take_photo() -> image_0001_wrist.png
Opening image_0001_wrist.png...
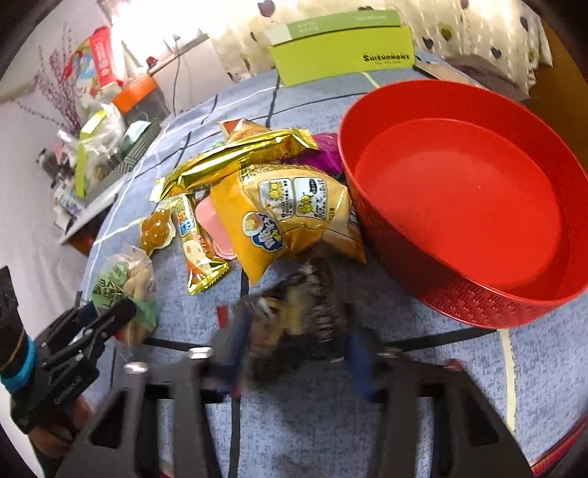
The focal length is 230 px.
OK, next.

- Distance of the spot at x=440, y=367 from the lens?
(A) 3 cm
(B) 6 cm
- (B)
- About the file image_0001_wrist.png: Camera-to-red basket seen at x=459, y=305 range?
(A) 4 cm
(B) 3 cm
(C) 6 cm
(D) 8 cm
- (D)
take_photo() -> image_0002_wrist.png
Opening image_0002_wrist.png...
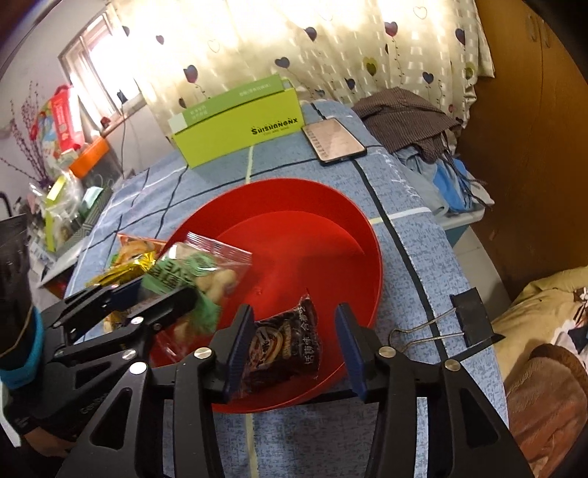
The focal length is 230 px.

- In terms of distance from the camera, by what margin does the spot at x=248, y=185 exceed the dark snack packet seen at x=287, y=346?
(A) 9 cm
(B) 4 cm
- (A)
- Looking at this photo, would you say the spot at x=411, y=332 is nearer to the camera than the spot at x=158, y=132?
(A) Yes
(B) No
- (A)
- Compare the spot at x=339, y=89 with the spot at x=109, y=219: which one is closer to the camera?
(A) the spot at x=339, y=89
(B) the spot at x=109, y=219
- (B)
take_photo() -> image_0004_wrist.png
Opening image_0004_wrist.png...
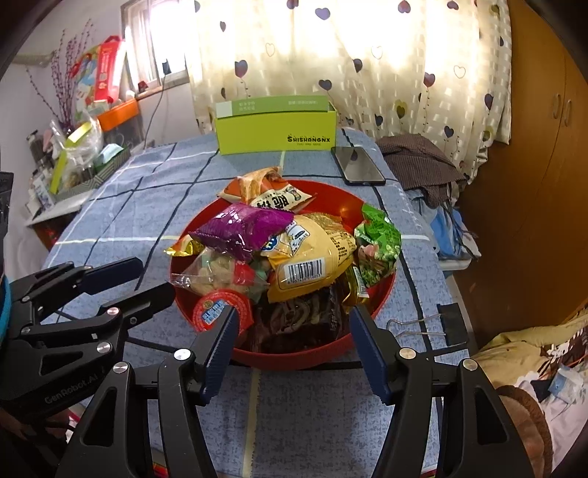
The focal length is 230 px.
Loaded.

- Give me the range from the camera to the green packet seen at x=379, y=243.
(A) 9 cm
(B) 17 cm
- (B)
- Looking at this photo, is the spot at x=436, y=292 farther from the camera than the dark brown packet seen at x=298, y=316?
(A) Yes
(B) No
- (A)
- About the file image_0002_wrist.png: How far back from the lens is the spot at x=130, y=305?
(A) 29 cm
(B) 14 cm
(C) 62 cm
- (B)
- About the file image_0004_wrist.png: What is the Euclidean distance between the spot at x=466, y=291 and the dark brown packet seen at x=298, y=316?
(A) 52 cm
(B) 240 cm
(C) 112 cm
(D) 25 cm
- (C)
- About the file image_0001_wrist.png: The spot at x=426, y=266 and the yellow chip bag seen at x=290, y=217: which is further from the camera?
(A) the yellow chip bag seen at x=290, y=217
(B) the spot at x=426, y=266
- (A)
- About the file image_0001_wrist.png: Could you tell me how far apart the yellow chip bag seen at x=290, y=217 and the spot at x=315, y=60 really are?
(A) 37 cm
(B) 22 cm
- (A)
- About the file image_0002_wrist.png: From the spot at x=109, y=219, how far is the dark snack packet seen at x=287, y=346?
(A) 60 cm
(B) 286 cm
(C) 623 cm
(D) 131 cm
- (A)
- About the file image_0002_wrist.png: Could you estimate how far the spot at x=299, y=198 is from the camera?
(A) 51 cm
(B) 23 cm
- (B)
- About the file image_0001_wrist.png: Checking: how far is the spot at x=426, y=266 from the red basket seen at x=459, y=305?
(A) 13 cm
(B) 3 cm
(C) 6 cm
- (B)
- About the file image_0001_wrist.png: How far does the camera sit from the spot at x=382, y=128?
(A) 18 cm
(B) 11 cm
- (A)
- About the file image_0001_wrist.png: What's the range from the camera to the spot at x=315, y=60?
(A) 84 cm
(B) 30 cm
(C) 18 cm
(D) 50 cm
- (B)
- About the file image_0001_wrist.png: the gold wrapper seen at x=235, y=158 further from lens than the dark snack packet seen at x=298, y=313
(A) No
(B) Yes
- (B)
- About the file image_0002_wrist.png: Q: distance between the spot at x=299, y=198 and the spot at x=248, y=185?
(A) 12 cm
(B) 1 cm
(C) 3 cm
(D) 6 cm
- (D)
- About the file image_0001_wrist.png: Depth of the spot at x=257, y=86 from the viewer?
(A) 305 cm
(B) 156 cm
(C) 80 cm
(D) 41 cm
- (D)
